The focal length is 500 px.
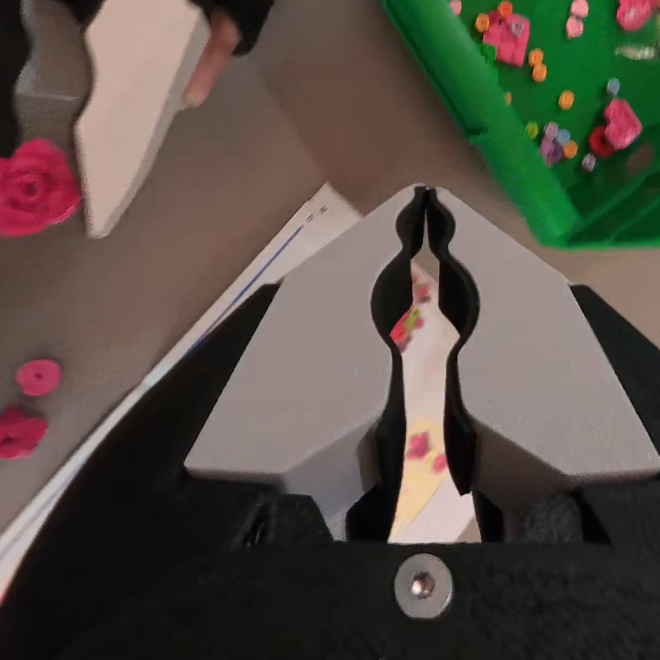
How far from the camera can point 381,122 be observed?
242mm

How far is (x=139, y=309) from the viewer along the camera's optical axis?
0.261 m

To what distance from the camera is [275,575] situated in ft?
0.192

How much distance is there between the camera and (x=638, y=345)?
7.7 centimetres

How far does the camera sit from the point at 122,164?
13.6 cm

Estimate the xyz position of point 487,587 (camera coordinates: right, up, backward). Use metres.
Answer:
(0.016, -0.025, -0.054)

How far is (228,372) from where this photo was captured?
0.281 feet

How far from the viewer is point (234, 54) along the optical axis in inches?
6.78

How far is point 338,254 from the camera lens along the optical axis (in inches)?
4.16

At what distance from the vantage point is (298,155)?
24.5 centimetres
